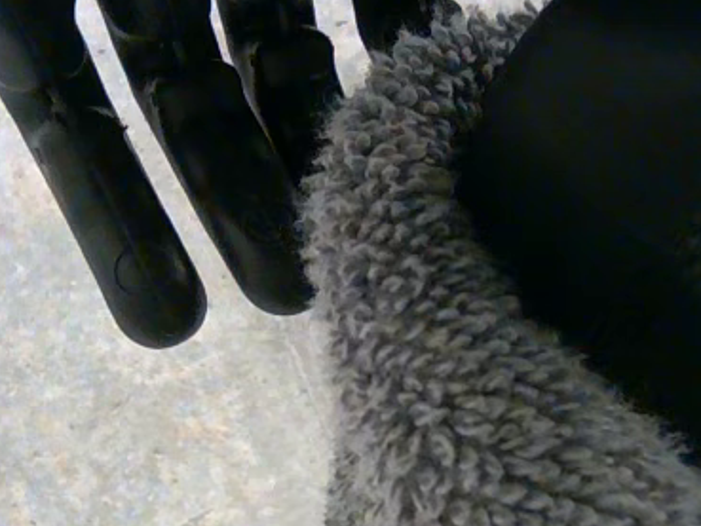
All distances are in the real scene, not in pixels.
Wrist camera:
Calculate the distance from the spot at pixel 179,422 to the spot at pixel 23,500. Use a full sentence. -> As the crow flies, the spot at pixel 179,422 to the spot at pixel 23,500 is 13.5 centimetres.
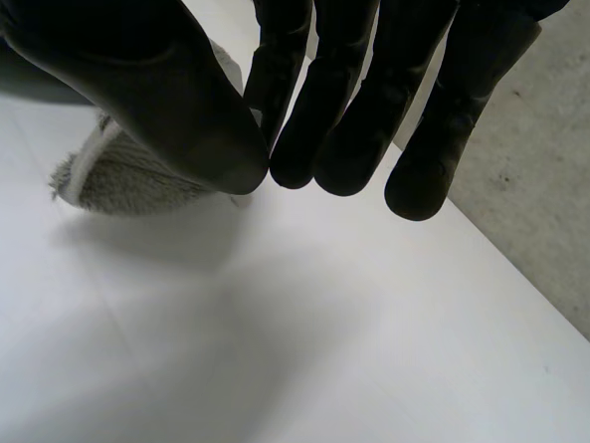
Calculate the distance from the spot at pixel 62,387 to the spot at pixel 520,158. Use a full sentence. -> As the crow flies, the spot at pixel 62,387 to the spot at pixel 520,158 is 58.7 centimetres.
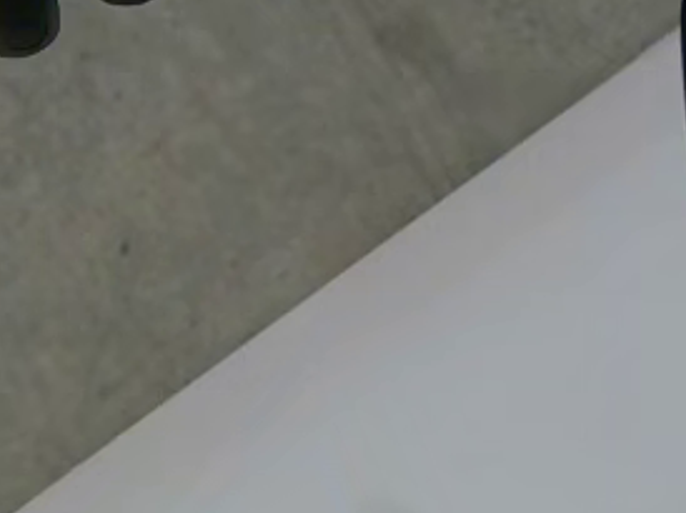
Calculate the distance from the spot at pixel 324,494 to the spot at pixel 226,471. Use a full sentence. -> As the crow flies, the spot at pixel 324,494 to the spot at pixel 226,471 is 9.4 centimetres.
